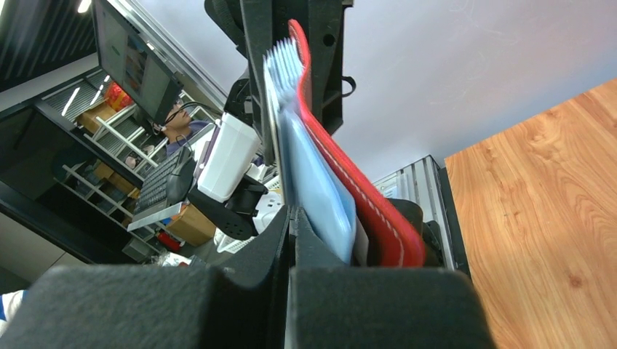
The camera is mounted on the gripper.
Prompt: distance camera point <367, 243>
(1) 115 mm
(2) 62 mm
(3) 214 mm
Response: 1

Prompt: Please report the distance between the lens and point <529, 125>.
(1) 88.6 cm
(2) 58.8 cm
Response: 2

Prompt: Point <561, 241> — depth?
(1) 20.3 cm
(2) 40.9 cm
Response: 2

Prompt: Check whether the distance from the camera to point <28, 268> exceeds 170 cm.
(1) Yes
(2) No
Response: 1

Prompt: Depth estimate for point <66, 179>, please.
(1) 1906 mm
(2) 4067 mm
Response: 2

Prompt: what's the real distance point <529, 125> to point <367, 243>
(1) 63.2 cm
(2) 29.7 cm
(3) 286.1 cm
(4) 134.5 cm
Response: 1

